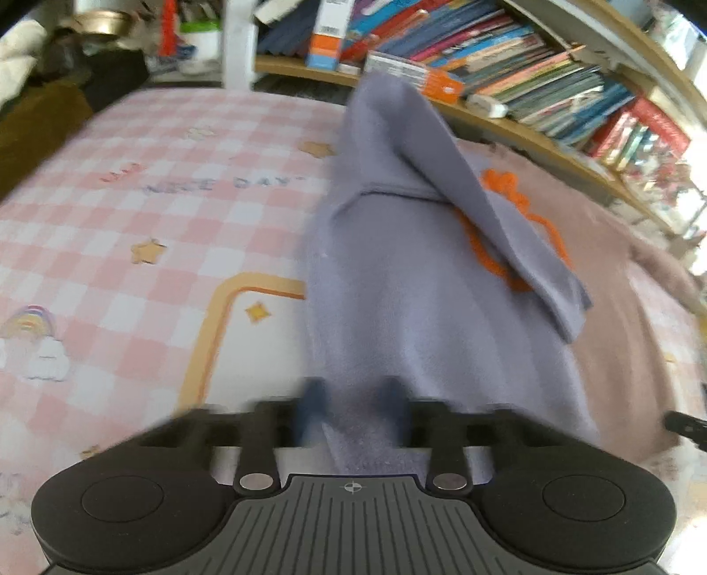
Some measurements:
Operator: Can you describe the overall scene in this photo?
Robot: A greyish-purple garment and a brownish one lie on a table with a pink and white checked cover decorated with stars and a rainbow. Books and other items line the far side of the table. A black gripper is visible at the bottom of the picture.
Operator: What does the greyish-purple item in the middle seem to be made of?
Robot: Soft fabric
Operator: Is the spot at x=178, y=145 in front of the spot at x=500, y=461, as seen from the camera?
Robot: no
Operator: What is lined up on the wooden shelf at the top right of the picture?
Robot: It is a row of books.
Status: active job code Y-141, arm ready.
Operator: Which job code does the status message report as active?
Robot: The active job code is Y-141.
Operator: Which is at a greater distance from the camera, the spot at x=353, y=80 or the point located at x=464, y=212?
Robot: The spot at x=353, y=80, I'd say.
